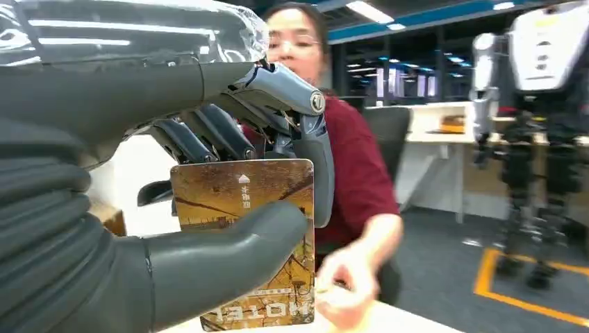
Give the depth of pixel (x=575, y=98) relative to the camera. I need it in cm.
149 centimeters.
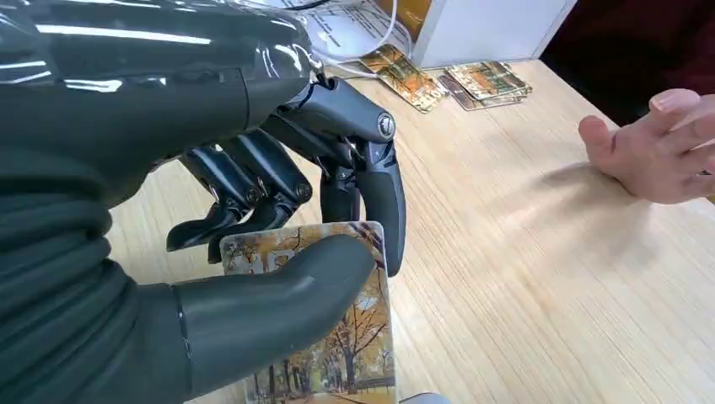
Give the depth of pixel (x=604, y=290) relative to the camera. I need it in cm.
26 centimeters.
